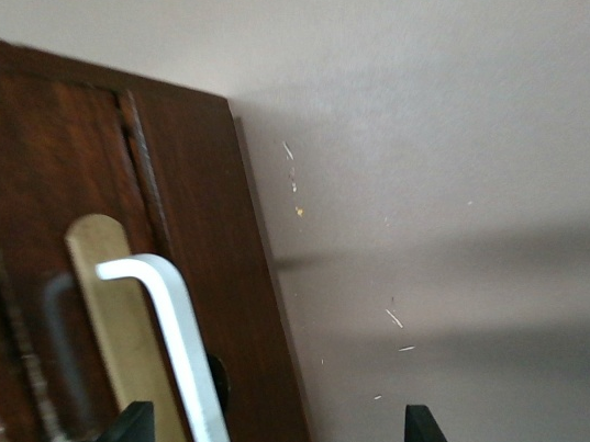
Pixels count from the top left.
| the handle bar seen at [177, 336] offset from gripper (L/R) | Left: 4.2 cm. |
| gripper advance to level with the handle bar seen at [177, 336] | 1.0 cm. |
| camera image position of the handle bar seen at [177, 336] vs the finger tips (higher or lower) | Higher. |
